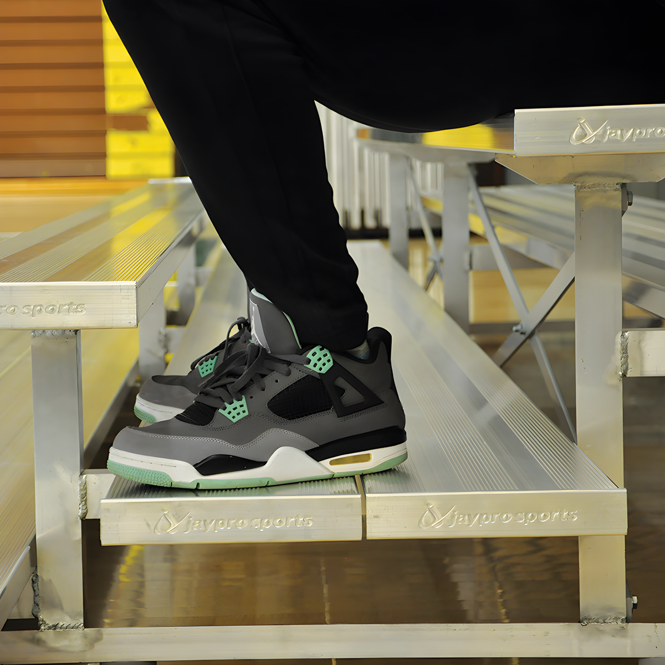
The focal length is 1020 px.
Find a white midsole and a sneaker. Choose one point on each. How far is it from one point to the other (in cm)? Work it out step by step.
White midsole: at (272, 469), depth ≈ 100.7 cm
Sneaker: at (275, 418), depth ≈ 101.3 cm
Difference in the image plane ≈ 5.0 cm
Depth difference = 101.3 - 100.7 = 0.6 cm
Total distance = √(difference in the image plane² + depth difference²) = √(5.0² + 0.6²) = 5.0 cm
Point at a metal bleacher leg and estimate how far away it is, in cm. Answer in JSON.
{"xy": [598, 383], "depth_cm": 111.0}
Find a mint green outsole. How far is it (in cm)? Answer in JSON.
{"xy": [234, 482], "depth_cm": 100.7}
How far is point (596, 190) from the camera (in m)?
1.083
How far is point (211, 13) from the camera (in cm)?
92.3
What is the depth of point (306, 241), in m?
0.990
